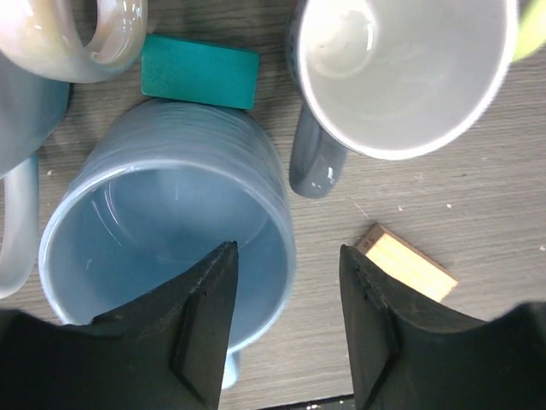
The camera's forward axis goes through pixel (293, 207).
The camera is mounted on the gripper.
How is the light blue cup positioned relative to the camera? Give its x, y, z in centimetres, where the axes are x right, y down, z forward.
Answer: (-6.5, -1.0, 20.5)
